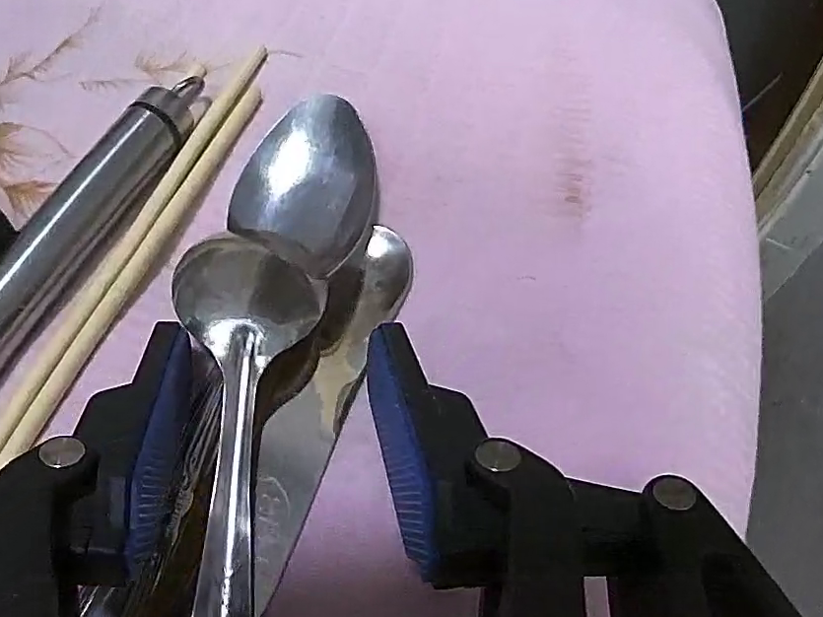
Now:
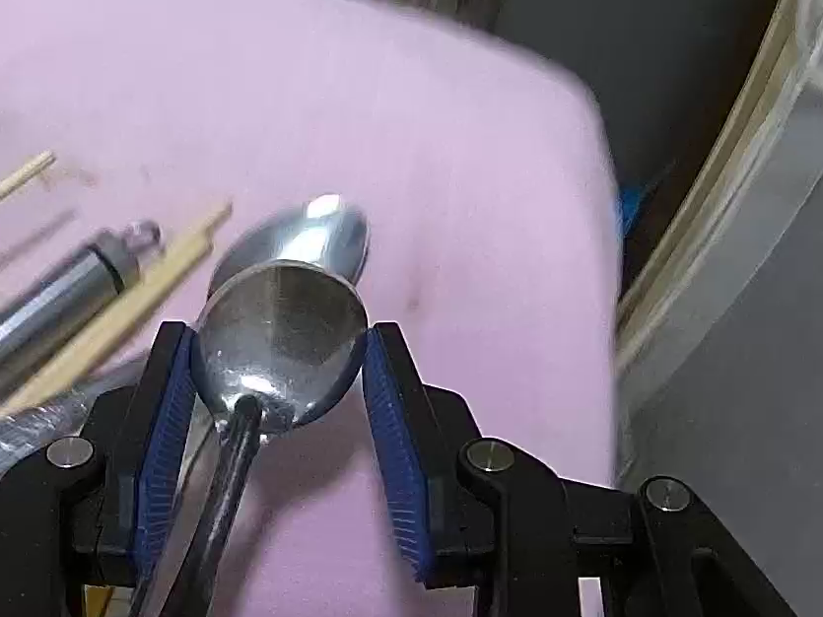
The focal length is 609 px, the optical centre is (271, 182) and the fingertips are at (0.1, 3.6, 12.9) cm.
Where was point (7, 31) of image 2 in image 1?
out of view
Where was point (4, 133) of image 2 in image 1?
[104, 24]
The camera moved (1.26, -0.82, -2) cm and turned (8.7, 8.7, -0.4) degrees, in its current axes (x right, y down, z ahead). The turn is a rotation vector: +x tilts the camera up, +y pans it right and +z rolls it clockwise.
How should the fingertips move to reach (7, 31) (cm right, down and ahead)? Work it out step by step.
Match in image 1: out of view, so can't triangulate
Estimated depth ≈ 29.2 cm
Right of the camera ≈ -13.9 cm
Down from the camera ≈ -8.0 cm
From the fingertips = (right, down, depth) − fingertips = (-13.9, -8.0, 29.2) − (0.1, 3.6, 12.9) = (-14.0, -11.6, 16.3) cm
Between the fingers? no
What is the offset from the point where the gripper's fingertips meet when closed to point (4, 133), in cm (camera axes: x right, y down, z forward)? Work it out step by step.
Match in image 1: (104, 24)
Lens distortion: too large to triangulate
Estimated depth ≈ 23.1 cm
Right of the camera ≈ -10.9 cm
Down from the camera ≈ -2.0 cm
From the fingertips = (right, down, depth) − fingertips = (-10.9, -2.0, 23.1) − (0.1, 3.6, 12.9) = (-11.0, -5.6, 10.2) cm
Between the fingers? no
